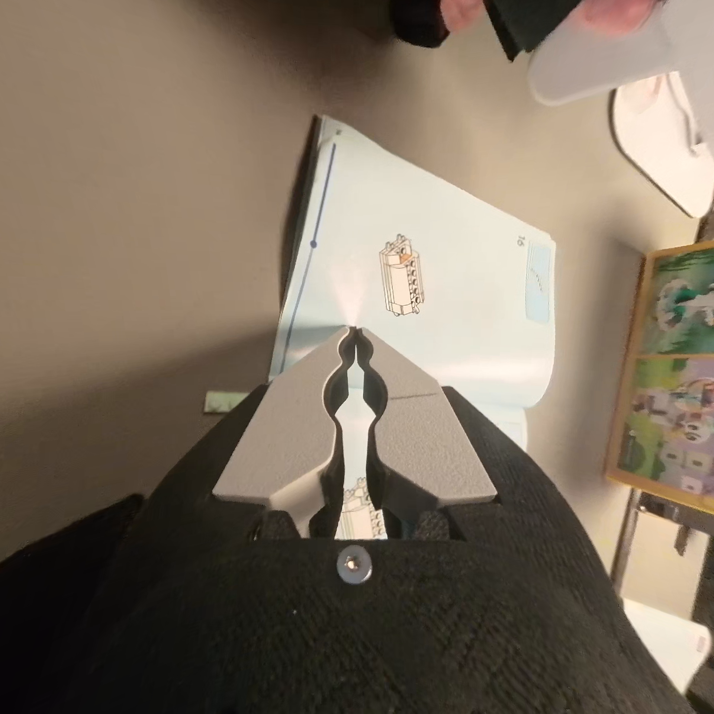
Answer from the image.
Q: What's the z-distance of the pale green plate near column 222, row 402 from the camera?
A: 133 mm.
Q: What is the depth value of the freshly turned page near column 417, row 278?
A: 167 mm.
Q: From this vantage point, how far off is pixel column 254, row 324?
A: 137 mm.
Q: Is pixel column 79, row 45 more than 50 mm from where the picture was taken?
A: Yes.
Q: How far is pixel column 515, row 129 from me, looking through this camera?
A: 193 mm.
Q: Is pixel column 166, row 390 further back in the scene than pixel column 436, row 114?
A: No.
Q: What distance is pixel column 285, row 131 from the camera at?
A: 138 mm.
